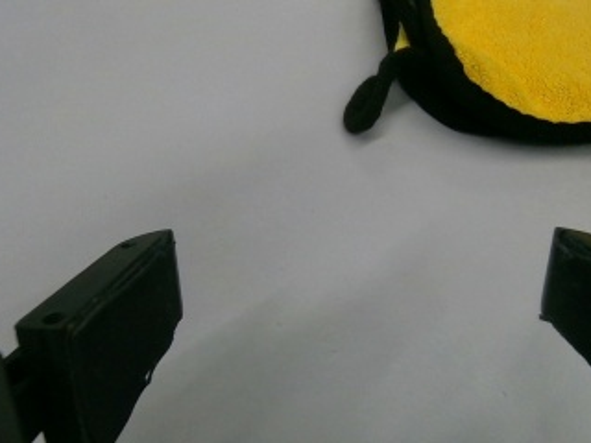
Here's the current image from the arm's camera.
the yellow cloth @ (564, 61) distance to camera:
18.9 centimeters
point (250, 181) depth from viewpoint:
16.5 centimeters
point (495, 226) distance to camera:
15.4 centimeters
